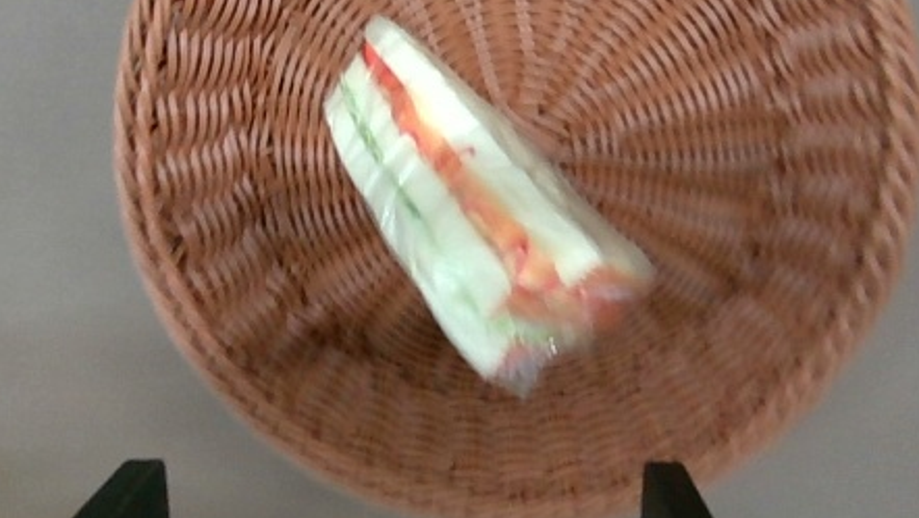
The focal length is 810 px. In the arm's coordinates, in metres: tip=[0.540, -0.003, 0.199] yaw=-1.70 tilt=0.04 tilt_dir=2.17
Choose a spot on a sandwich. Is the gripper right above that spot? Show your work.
Sandwich: pixel (477, 217)
Spot straight below the gripper: (438, 337)
Error right in the image ≈ 0.011 m
Error up in the image ≈ 0.036 m
Image right, in the arm's axes = (cos(yaw), sin(yaw)) = (cos(-1.70), sin(-1.70)) = (-0.129, -0.992)
Image up, in the arm's axes = (-sin(yaw), cos(yaw)) = (0.992, -0.129)
Move = error right * image right + error up * image up = 0.011 * (-0.129, -0.992) + 0.036 * (0.992, -0.129) = (0.034, -0.016) m
Target = tip + move = (0.540, -0.003) + (0.034, -0.016) = (0.574, -0.019) m
Distance to move = sqrt(0.034^2 + (-0.016)^2) = 0.038 m
Lined up (within 0.02 m)? 0.038 >= 0.02, so no
